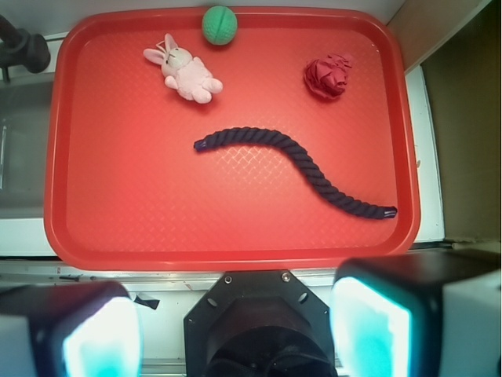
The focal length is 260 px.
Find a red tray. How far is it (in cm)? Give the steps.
Position in the image: (118, 203)
Opposite edges: (49, 139), (412, 139)
Size in pixels = 412 - 49 = 363 px
Actual size ~ 40.7 cm
Distance from the camera = focal length * actual size / size in pixels = 260 * 40.7 / 363 = 29.2 cm
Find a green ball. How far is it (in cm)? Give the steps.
Position in the image: (220, 24)
Opposite edges: (201, 25), (238, 25)
Size in pixels = 238 - 201 = 37 px
Actual size ~ 4.0 cm
Distance from the camera = focal length * actual size / size in pixels = 260 * 4.0 / 37 = 28.1 cm
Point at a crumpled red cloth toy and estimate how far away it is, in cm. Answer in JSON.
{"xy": [329, 76], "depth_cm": 26.0}
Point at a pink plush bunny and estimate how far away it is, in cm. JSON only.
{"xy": [187, 73], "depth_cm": 26.4}
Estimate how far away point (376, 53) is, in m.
0.302
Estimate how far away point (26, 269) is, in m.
0.279
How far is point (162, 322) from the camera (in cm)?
27.5
